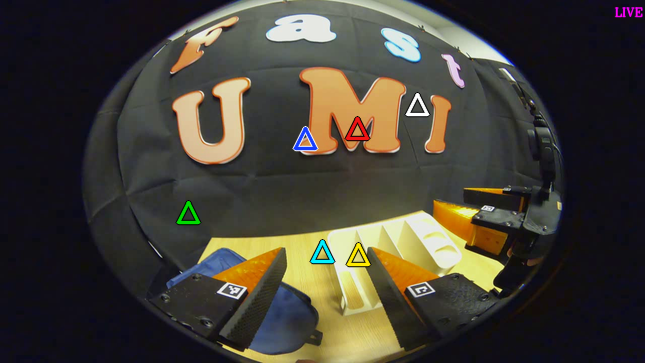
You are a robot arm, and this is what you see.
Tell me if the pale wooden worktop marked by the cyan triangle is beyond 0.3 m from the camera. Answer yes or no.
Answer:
yes
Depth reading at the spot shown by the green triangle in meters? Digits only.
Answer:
0.495
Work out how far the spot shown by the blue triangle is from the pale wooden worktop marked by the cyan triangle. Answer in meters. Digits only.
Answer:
0.459
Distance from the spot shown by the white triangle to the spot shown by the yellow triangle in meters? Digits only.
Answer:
0.628
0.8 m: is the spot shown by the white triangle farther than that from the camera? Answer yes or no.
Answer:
no
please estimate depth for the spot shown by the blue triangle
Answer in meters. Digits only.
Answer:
0.463
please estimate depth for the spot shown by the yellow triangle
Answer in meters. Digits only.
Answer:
0.436
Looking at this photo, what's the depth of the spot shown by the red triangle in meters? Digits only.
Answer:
0.469
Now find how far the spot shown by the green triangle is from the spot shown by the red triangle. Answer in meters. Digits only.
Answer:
0.747
